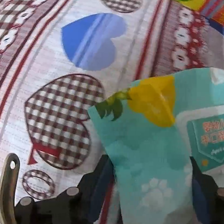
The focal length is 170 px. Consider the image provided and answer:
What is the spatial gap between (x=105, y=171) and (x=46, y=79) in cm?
10.1

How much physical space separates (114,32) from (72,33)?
0.047 meters

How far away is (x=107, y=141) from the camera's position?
0.117 meters

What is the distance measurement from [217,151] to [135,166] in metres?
0.074

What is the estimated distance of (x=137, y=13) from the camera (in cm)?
18.2

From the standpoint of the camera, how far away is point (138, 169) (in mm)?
104

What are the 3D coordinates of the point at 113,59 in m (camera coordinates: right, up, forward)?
(0.000, 0.052, 0.160)

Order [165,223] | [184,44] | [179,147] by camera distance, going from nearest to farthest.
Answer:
1. [165,223]
2. [179,147]
3. [184,44]

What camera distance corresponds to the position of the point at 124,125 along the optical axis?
11.2 centimetres

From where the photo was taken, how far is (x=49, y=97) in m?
0.143

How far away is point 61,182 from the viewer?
0.125m

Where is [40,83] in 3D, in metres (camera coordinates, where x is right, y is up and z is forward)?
(-0.069, 0.027, 0.146)

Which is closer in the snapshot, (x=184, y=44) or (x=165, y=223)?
(x=165, y=223)

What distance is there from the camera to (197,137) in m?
0.119

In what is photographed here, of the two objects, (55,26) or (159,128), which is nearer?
(159,128)

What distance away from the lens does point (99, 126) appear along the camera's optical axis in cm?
11.9

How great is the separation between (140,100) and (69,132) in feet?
0.216
